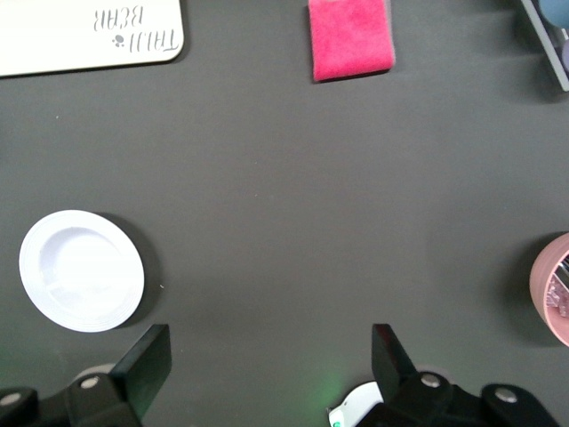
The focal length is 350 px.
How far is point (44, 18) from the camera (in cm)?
54.0
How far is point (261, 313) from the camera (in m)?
0.62
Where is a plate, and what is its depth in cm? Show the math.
Location: (82, 269)
Opposite edges: (34, 224), (127, 317)
Apparent size = √((127 − 34)² + (317 − 224)²) = 132 px
Actual size ≈ 22.2 cm
Distance from the camera = focal length × actual size / apparent size = 350 × 22.2 / 132 = 58.9 cm
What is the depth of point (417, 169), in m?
0.55
